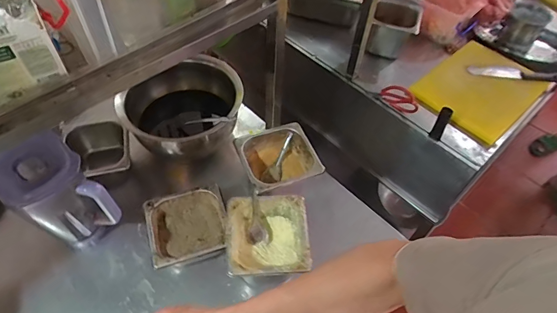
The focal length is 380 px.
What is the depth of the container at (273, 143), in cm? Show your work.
Edges: (243, 167), (311, 145)
Physical size ≈ 17.7 cm
Size in pixels = √((311 - 243)² + (167 - 145)²) = 71 px
Distance from the camera = focal length × physical size / size in pixels = 380 × 17.7 / 71 = 94.7 cm
